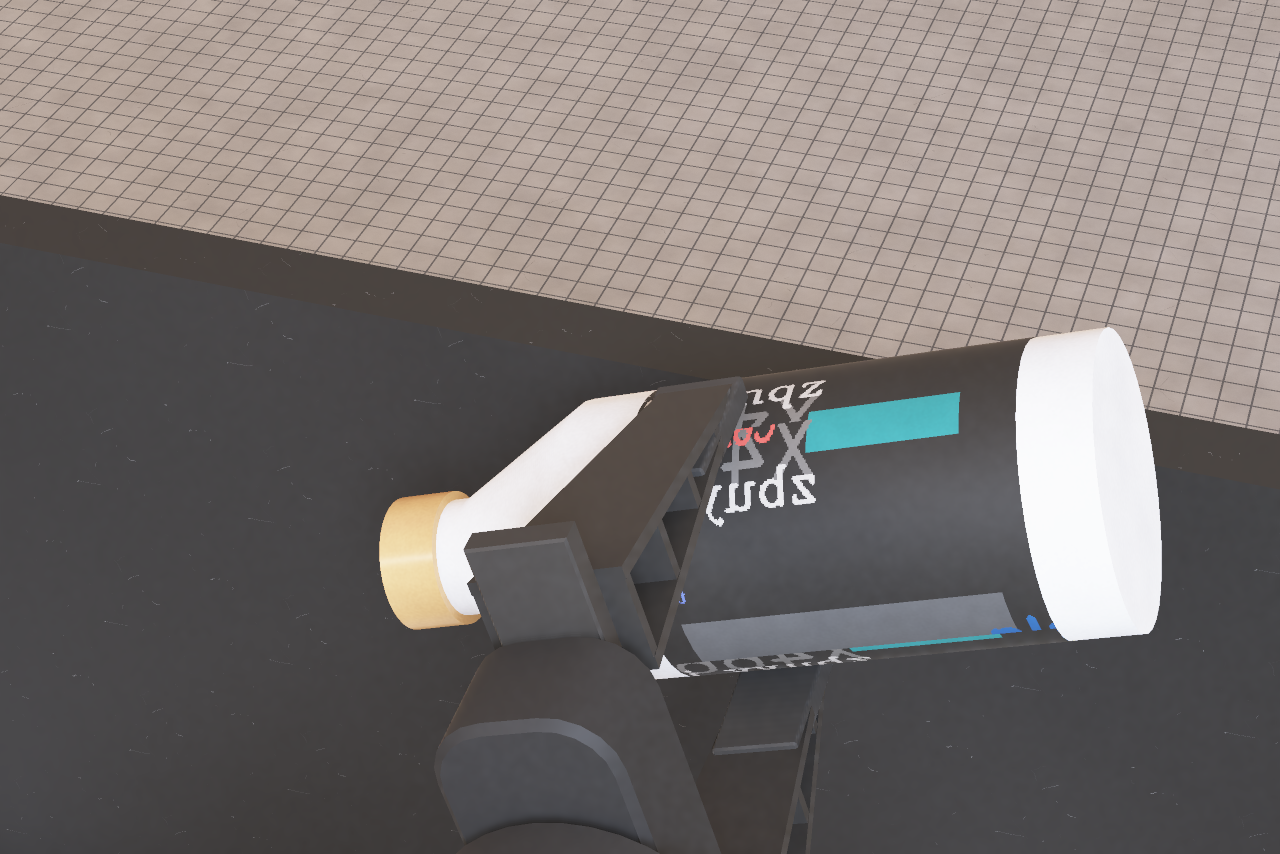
Prompt: Depth to the bottle at column 868, row 511, please.
Response: 48.7 centimeters.

Prompt: Which of these two is further from the camera: the spot at column 934, row 340, the spot at column 685, row 604?
Response: The spot at column 934, row 340.

Prompt: In three-dimensional space, how far apart are the bottle at column 868, row 511 and the spot at column 685, row 604?
Response: 4.5 centimeters.

Prompt: From where the camera sits, does the spot at column 475, row 290 lie nearer than the spot at column 1066, row 460? Answer yes or no.
Response: No.

